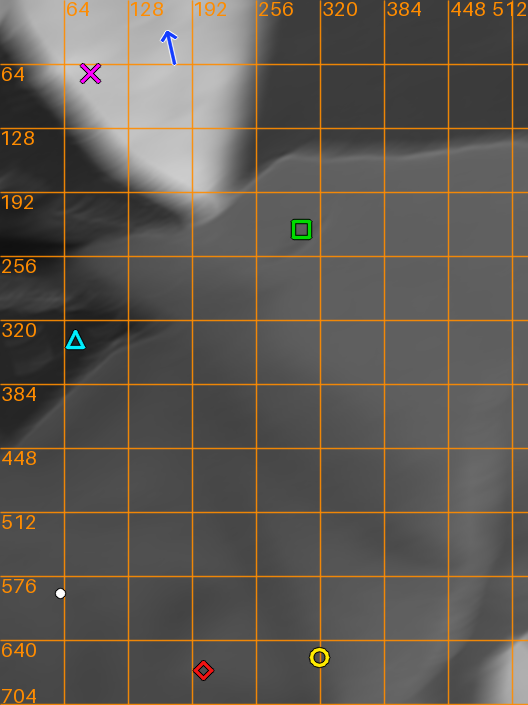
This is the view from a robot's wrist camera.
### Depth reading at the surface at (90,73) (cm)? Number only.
28.8

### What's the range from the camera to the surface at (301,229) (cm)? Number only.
12.7

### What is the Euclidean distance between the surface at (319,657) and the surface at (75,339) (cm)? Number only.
12.7

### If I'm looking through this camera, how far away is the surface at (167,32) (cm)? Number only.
29.1

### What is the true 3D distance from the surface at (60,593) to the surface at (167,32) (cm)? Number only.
16.3

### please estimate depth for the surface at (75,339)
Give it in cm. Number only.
9.9

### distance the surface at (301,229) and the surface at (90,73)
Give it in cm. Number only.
18.1

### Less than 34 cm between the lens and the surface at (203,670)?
yes

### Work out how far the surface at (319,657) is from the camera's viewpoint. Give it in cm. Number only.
20.5

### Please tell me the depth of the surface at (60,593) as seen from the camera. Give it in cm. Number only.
22.3

